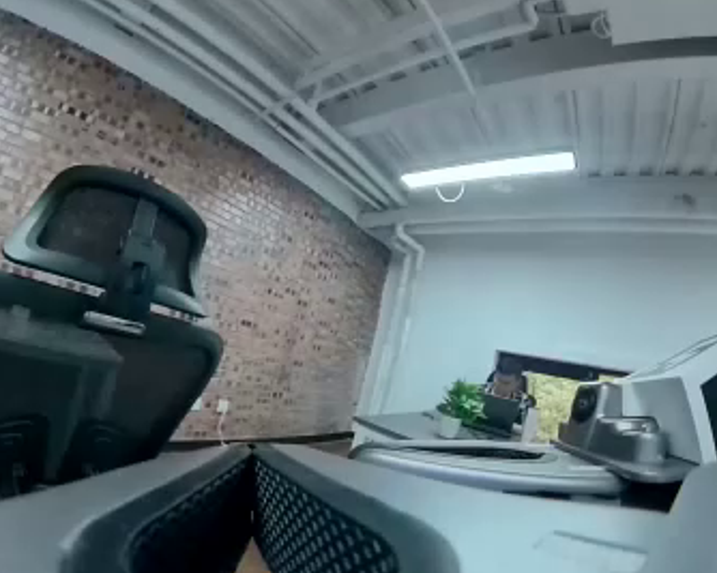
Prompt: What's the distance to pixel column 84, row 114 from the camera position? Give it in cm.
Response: 130 centimeters.

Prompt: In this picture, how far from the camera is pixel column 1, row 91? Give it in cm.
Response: 87 centimeters.

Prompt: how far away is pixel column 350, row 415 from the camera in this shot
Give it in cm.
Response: 369 centimeters.

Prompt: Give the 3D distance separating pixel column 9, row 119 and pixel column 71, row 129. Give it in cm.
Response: 37 centimeters.

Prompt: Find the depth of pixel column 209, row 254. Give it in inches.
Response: 82 inches.

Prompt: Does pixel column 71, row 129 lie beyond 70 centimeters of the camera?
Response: Yes.

